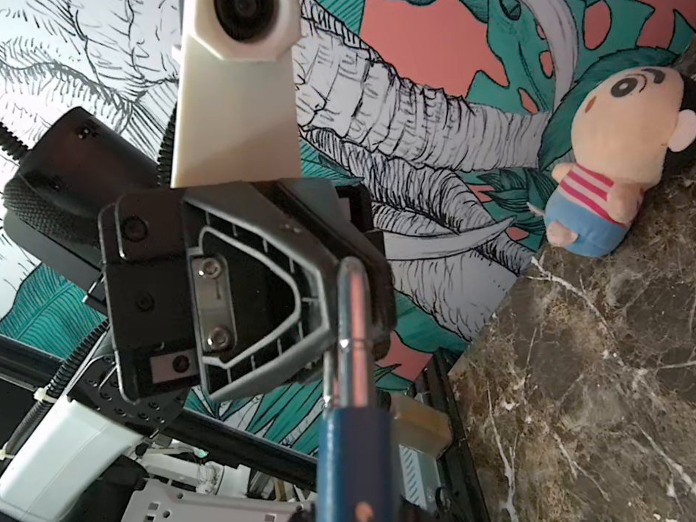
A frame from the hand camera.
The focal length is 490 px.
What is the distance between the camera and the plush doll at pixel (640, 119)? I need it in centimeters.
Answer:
42.2
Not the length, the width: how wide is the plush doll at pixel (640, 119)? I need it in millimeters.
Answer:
90
